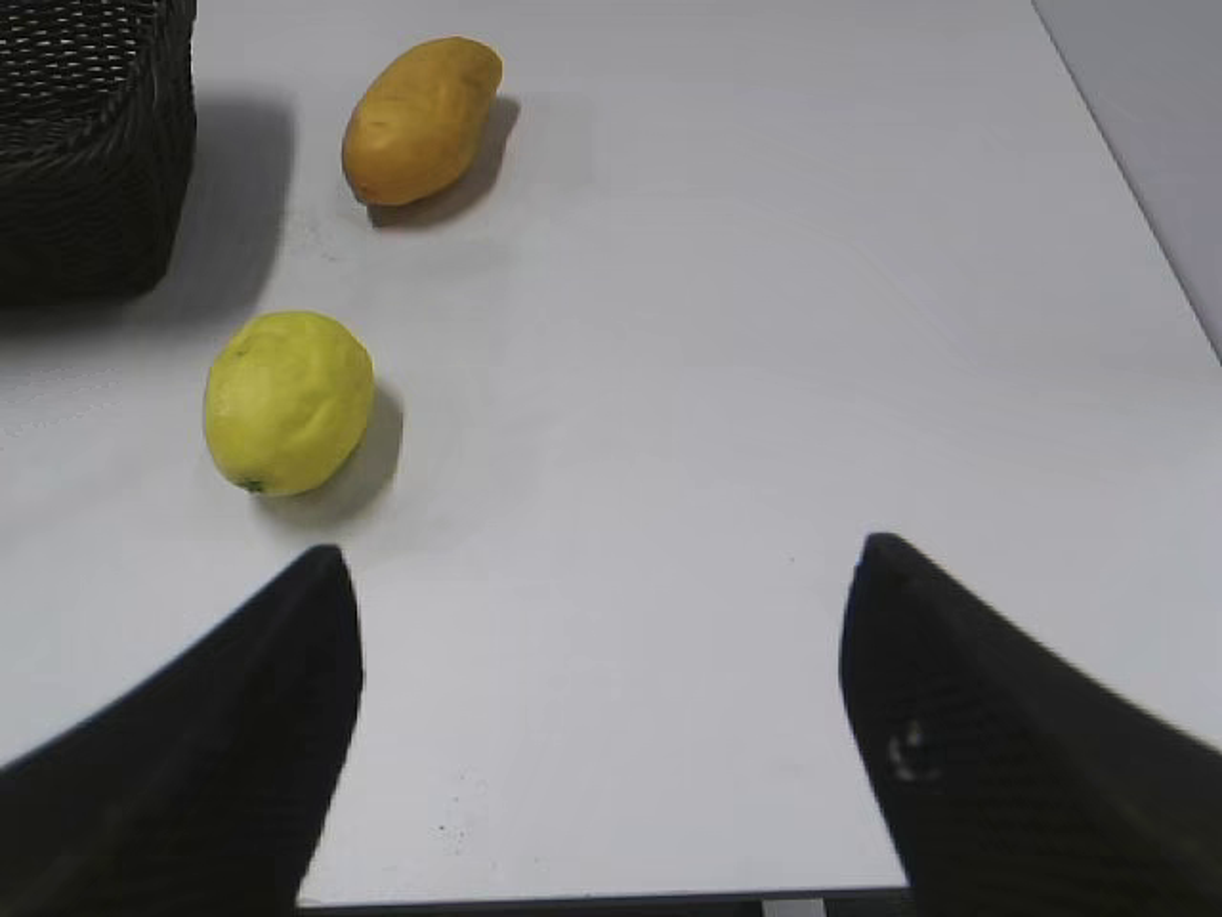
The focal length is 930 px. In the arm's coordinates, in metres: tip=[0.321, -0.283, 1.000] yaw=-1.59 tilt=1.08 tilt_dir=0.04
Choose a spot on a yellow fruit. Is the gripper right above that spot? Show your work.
Yellow fruit: at (289, 402)
Where the gripper would land: below the picture
Error right in the picture ≈ -0.142 m
Error up in the picture ≈ 0.183 m
Picture right, in the arm's axes = (cos(yaw), sin(yaw)) = (cos(-1.59), sin(-1.59)) = (-0.019, -1.000)
Picture up, in the arm's axes = (-sin(yaw), cos(yaw)) = (1.000, -0.019)
Move = error right · picture right + error up · picture up = -0.142 · (-0.019, -1.000) + 0.183 · (1.000, -0.019) = (0.186, 0.139) m
New position = tip + move = (0.321, -0.283) + (0.186, 0.139) = (0.507, -0.144) m
Distance to move = √(0.186² + 0.139²) = 0.232 m
Lined up (within 0.02 m)? 0.232 ≥ 0.02, so no
